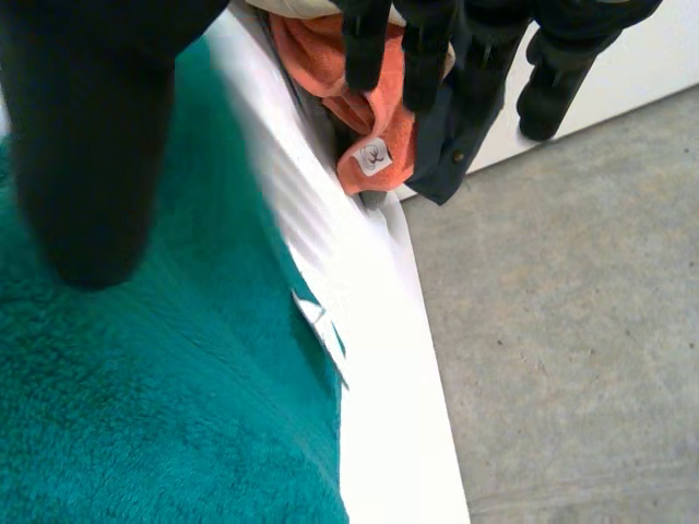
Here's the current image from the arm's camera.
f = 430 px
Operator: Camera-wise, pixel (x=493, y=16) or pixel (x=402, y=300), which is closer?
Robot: pixel (x=493, y=16)
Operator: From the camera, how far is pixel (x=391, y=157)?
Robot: around 44.0 centimeters
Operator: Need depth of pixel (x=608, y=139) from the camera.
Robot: around 76.2 centimeters
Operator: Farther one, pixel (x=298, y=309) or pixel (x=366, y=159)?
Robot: pixel (x=366, y=159)
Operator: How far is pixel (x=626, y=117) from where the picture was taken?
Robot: around 77.2 centimeters
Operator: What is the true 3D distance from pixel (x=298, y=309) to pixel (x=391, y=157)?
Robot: around 22.6 centimeters
